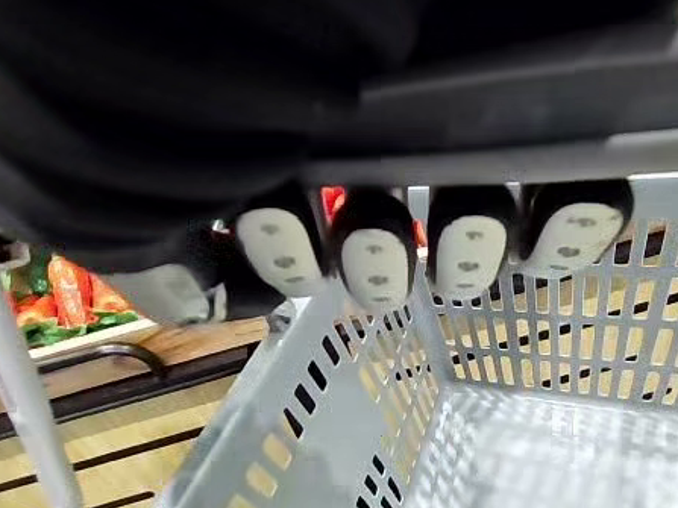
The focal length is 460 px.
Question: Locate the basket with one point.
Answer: 577,504

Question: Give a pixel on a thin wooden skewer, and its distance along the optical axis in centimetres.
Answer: I can't see the thin wooden skewer here.

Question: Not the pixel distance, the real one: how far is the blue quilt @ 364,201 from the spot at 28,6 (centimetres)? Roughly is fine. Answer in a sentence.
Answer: This photo doesn't show any blue quilt.

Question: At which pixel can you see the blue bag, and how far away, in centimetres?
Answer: This image doesn't seem to have a blue bag in it.

